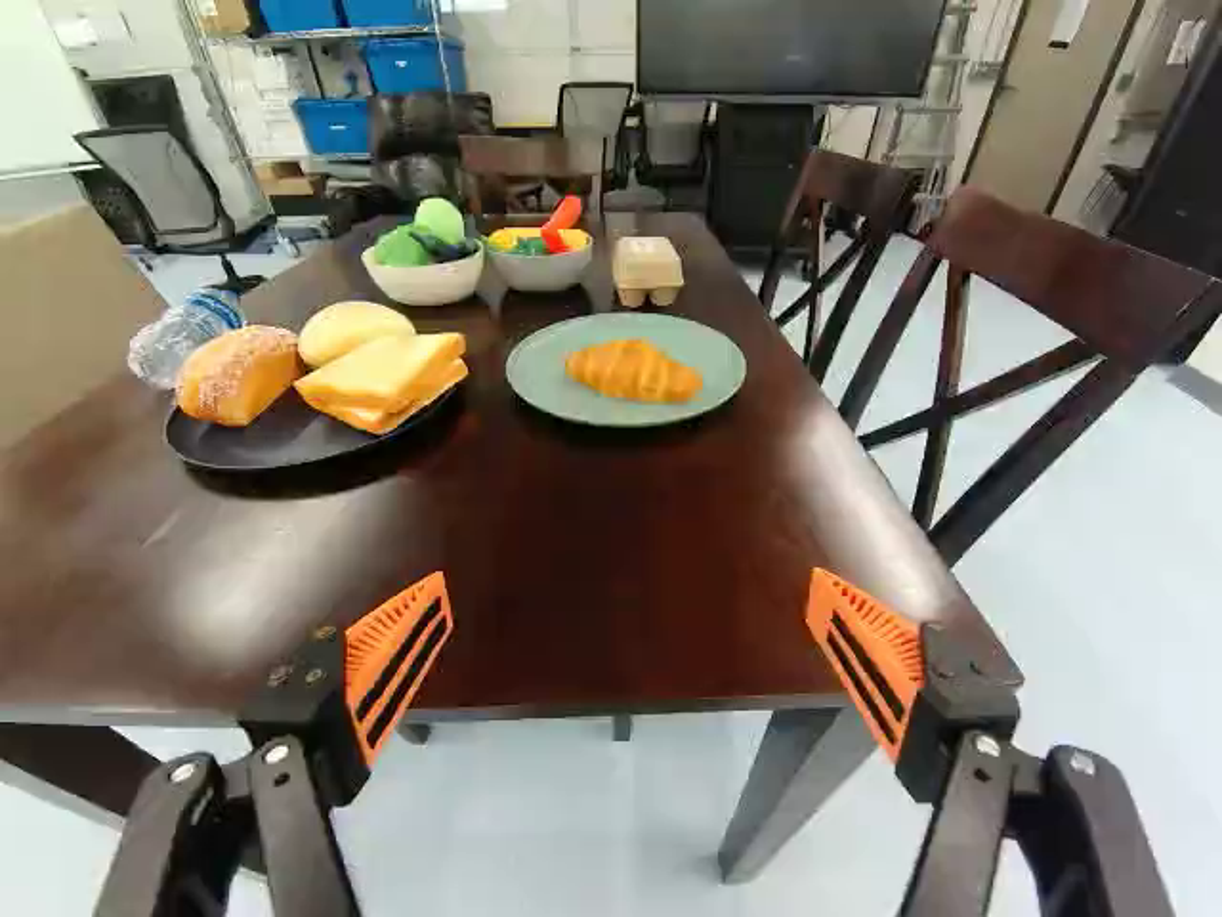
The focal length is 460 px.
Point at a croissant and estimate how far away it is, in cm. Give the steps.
Pixel: (634, 367)
Endpoints: (566, 370), (697, 370)
Size in the image = 697 − 566 = 131 px
True size ≈ 13.3 cm
Distance = focal length × true size ÷ size in the image = 460 × 13.3 ÷ 131 = 46.7 cm
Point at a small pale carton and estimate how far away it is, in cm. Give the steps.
Pixel: (646, 264)
Endpoints: (611, 272), (682, 272)
Size in the image = 682 − 611 = 71 px
True size ≈ 9.8 cm
Distance = focal length × true size ÷ size in the image = 460 × 9.8 ÷ 71 = 63.5 cm
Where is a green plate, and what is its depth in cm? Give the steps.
Pixel: (554, 394)
Endpoints: (506, 369), (745, 369)
Size in the image = 745 − 506 = 239 px
True size ≈ 24.8 cm
Distance = focal length × true size ÷ size in the image = 460 × 24.8 ÷ 239 = 47.7 cm
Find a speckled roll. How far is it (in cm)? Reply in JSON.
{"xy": [237, 375], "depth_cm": 40.1}
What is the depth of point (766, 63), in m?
2.669
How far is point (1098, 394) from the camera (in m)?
0.396
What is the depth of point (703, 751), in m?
0.860
